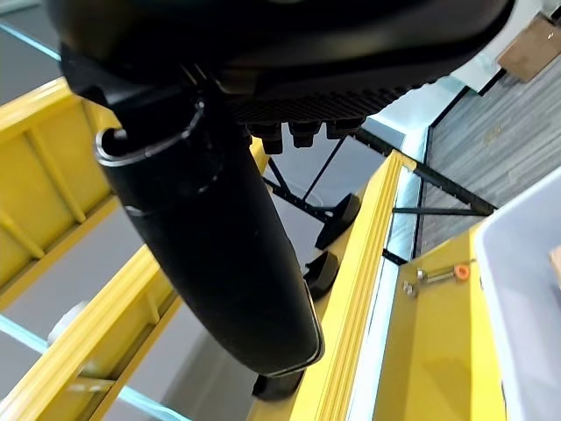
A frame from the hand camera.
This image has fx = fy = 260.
**Distance to the spot at pixel x=497, y=121 exceeds distance to the spot at pixel x=422, y=283 by how much? Reply in plain English.**
The gap is 0.78 meters.

**Pick the nearer of the spot at pixel x=500, y=194 and the spot at pixel x=261, y=283. Reply in plain English.**
The spot at pixel x=261, y=283 is closer.

**How far back from the lens is the spot at pixel x=534, y=73? Reply in plain English.**
The spot at pixel x=534, y=73 sits about 1.41 meters away.

**Need depth of the spot at pixel x=483, y=187 from the camera. Reply in plain English.**
Maybe 1.41 meters.

**Report the depth value at the spot at pixel x=268, y=366. Reply in plain English.**
The spot at pixel x=268, y=366 sits about 0.09 meters away.

**Can you estimate how far the spot at pixel x=268, y=366 is from the spot at pixel x=261, y=283? Reply in plain English.**
Approximately 0.04 meters.

